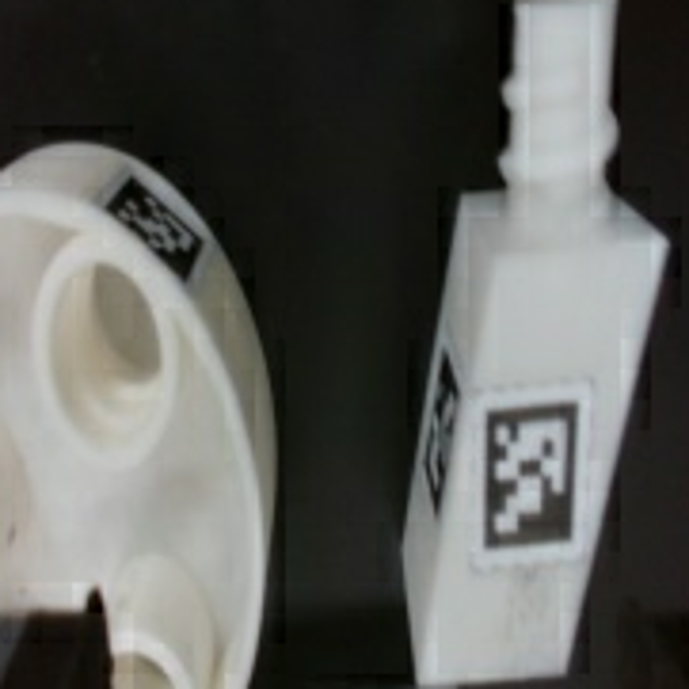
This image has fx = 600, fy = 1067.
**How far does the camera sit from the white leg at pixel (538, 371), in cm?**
Its depth is about 13.2 centimeters.

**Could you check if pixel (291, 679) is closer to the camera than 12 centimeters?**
no

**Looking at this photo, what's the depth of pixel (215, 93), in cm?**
Estimated at 15.3 centimeters.

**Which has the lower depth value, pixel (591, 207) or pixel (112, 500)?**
Pixel (591, 207), it seems.

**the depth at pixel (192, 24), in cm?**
Roughly 15.0 centimeters from the viewpoint.

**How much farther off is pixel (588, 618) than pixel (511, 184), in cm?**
Pixel (588, 618) sits 5.2 centimeters further back.

